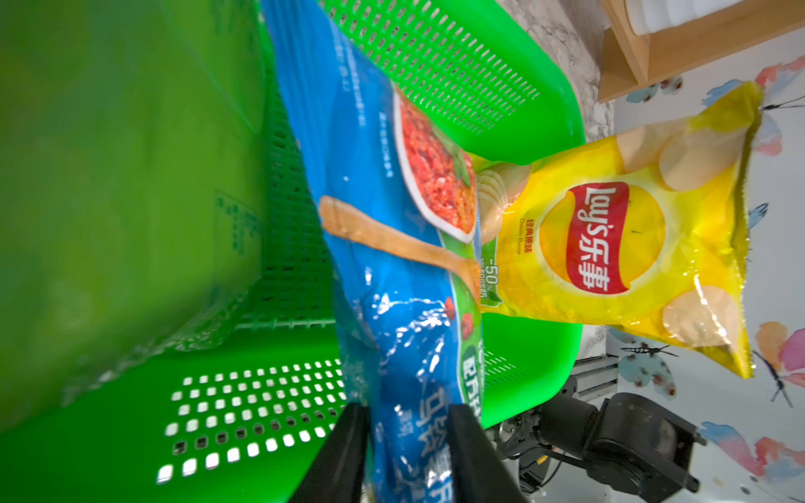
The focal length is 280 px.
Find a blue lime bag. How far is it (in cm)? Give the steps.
Position in the image: (390, 173)
Edge pixels: (359, 51), (450, 468)
Span in pixels = √((450 - 359)² + (468 - 51)²) = 427 px
Physical span ≈ 10.6 cm
Depth = focal length · physical span / span in pixels = 280 · 10.6 / 427 = 7.0 cm
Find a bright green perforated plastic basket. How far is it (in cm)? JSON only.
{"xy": [253, 359], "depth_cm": 17.6}
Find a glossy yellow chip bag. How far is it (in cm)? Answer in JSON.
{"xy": [616, 233], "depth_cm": 19.3}
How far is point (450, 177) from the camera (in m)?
0.090
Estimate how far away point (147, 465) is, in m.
0.104
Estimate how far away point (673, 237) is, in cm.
17.7
